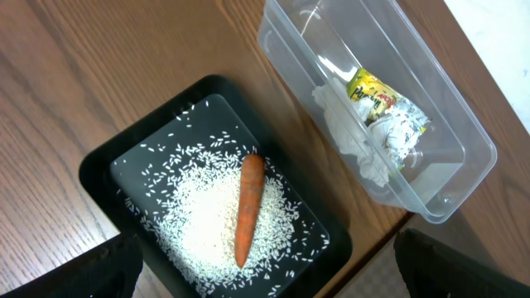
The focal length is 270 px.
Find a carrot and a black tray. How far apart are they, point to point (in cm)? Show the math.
Carrot: pixel (252, 168), depth ≈ 31.1 cm
Black tray: pixel (100, 170), depth ≈ 29.2 cm
Difference across the image ≈ 16.6 cm
Depth difference = 31.1 − 29.2 = 1.9 cm
Straight-line distance = √(difference across the image² + depth difference²) = √(16.6² + 1.9²) = 16.7 cm
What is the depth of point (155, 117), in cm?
29.4
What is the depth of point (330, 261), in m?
0.336
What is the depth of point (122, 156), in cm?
30.2
